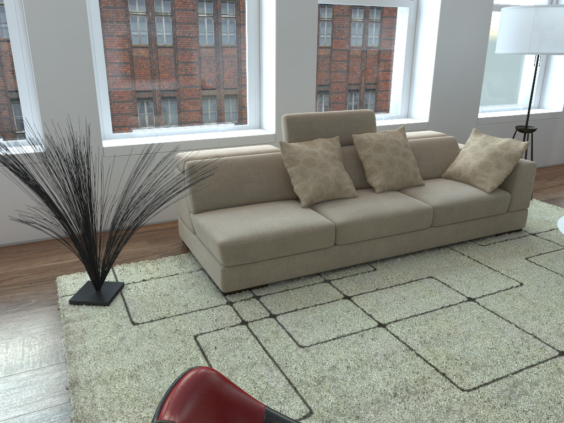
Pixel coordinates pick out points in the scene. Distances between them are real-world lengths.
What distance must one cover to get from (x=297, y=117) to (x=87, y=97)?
60.4 inches

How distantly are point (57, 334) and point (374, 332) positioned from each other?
164 centimetres

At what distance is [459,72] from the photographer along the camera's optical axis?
16.5 feet

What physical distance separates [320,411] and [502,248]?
224 cm

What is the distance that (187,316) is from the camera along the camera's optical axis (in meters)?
2.66

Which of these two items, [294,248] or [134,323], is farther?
[294,248]

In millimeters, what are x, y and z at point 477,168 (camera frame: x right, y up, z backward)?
(1497, 332, -3745)

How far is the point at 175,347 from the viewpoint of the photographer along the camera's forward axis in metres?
2.39

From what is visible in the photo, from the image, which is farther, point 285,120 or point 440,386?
point 285,120

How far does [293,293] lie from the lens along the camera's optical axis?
115 inches

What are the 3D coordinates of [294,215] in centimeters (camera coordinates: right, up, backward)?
(8, -2, -312)

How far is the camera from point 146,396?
2058 millimetres

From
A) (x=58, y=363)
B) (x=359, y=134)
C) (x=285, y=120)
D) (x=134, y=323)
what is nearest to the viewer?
(x=58, y=363)

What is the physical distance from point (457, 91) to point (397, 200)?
7.42 feet

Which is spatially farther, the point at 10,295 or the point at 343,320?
the point at 10,295

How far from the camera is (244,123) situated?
4512mm

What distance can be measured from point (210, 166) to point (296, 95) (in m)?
1.40

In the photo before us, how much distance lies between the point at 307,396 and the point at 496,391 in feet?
2.69

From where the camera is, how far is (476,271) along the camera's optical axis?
3.22 m

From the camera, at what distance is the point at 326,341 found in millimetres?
2449

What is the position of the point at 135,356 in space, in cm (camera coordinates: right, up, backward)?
(-70, -69, -232)

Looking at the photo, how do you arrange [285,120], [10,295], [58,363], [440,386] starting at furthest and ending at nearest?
1. [285,120]
2. [10,295]
3. [58,363]
4. [440,386]

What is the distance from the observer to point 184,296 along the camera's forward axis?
113 inches
